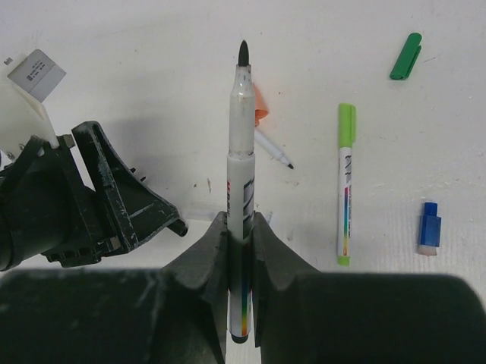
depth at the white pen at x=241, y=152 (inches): 3.9
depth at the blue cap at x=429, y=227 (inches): 8.6
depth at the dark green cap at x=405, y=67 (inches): 9.9
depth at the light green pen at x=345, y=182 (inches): 9.8
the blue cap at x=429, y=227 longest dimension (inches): 1.6
